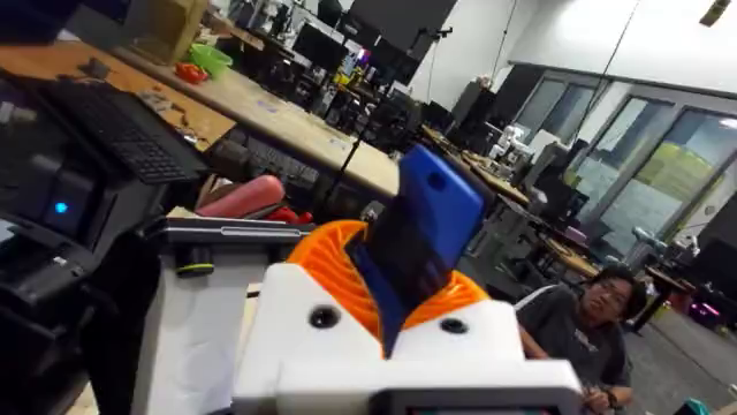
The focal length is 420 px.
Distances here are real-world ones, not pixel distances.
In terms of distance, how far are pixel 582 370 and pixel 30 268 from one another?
1993mm

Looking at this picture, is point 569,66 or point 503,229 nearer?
point 503,229

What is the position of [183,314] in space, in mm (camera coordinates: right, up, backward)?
(-106, -63, -234)

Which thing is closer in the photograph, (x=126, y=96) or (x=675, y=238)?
(x=126, y=96)

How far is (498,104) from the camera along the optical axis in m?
7.207

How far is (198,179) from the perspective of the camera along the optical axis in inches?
39.30

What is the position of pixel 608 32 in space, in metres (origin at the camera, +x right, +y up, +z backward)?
(3.333, 2.393, -5.963)

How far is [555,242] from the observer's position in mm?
3980

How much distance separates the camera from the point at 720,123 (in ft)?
15.134

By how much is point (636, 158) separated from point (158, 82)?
5.434 metres

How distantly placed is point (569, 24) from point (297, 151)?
615.4 centimetres

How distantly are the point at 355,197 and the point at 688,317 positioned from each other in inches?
164.44

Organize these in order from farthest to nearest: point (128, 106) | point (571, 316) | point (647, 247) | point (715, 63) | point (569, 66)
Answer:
1. point (569, 66)
2. point (715, 63)
3. point (647, 247)
4. point (571, 316)
5. point (128, 106)

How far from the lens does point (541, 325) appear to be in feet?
6.247

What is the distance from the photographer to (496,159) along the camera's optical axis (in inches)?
199.32

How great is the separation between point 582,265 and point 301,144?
2.673 meters

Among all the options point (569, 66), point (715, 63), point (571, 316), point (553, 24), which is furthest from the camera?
point (553, 24)

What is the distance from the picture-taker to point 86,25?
78.49 inches

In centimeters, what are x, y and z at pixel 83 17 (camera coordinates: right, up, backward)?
(-135.5, 86.0, -196.7)

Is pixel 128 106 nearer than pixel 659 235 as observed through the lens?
Yes

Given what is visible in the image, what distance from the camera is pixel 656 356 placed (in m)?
4.124

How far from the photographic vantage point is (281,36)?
4401 millimetres

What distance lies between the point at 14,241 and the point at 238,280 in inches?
7.38
